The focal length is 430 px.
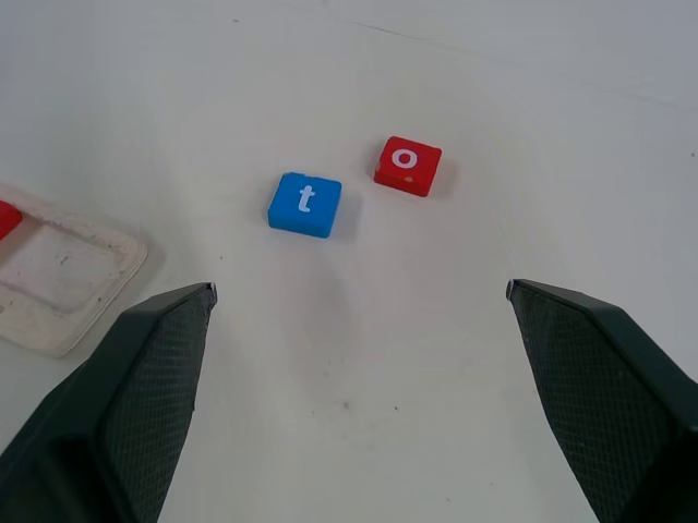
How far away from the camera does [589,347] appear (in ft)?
0.238

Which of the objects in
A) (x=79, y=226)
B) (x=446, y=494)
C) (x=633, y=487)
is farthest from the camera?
(x=79, y=226)

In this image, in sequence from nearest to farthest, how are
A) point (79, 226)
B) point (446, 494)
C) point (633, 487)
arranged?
point (633, 487)
point (446, 494)
point (79, 226)

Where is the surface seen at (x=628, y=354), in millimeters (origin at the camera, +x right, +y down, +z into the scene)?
(44, 14, 65)

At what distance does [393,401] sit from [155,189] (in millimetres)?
163

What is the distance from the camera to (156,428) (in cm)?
7.0

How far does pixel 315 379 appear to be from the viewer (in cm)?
17.5

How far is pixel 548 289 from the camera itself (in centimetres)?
9.2

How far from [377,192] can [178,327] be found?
16.7cm

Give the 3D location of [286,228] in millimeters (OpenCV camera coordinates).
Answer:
(-28, -16, 215)

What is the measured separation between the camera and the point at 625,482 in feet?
0.209

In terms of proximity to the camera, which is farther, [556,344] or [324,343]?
[324,343]

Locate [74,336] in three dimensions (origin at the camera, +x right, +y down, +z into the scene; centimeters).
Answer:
(-11.3, 3.2, 18.0)

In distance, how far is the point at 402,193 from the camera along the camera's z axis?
9.20 inches

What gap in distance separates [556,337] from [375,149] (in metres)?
0.189

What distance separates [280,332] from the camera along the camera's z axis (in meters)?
0.186

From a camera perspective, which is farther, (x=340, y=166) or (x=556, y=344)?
(x=340, y=166)

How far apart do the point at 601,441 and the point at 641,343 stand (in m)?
0.017

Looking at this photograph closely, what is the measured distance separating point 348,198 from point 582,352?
16.8 centimetres

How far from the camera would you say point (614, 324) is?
0.071 meters

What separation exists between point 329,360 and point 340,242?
0.201ft

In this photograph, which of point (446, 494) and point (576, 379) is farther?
point (446, 494)

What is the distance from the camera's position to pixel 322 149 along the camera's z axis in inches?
9.85
